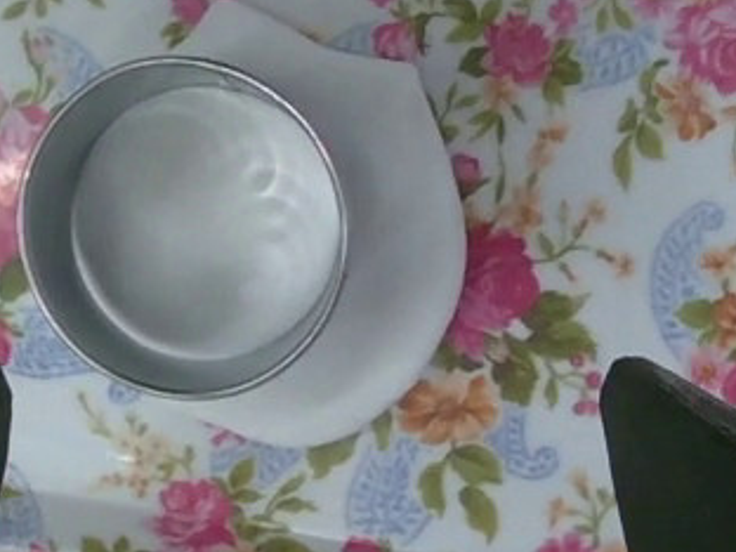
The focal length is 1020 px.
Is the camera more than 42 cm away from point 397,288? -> No.
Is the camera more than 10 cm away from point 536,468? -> Yes.
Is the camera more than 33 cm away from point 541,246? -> No.
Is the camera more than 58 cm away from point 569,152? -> No.
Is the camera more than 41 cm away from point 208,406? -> No.
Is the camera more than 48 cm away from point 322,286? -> No.
